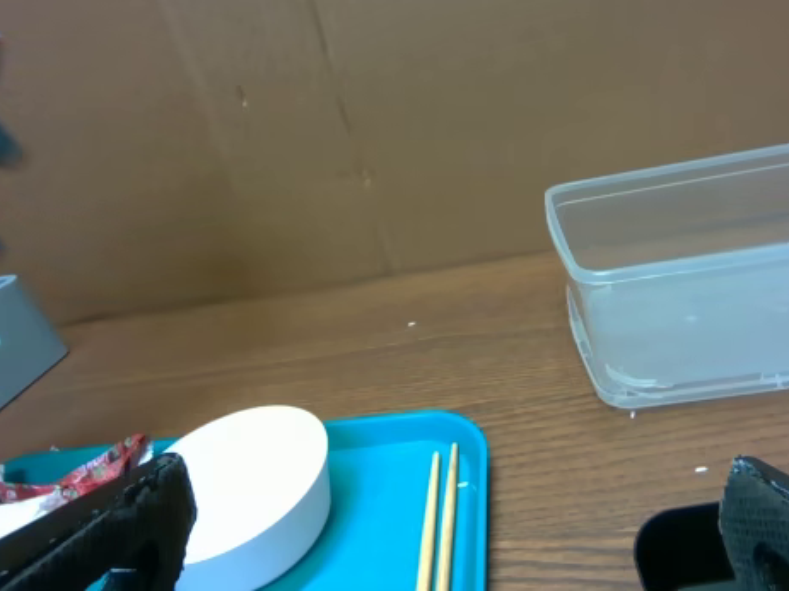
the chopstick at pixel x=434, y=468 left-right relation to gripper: Left
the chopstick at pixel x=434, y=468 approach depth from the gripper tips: 7.8in
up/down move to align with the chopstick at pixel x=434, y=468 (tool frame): Down: 7.2in
